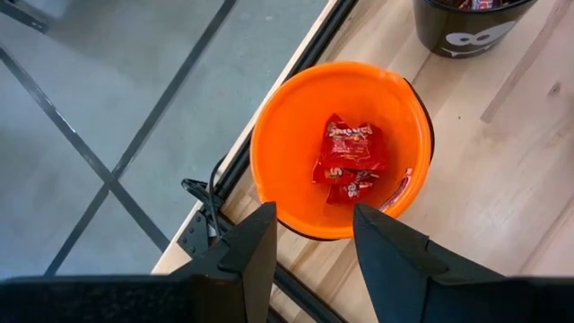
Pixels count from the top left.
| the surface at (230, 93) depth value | 149.6 centimetres. |
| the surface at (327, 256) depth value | 38.4 centimetres. |
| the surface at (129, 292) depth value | 3.5 centimetres. |
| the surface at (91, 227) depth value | 168.5 centimetres. |
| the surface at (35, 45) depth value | 218.4 centimetres. |
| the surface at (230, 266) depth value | 6.1 centimetres. |
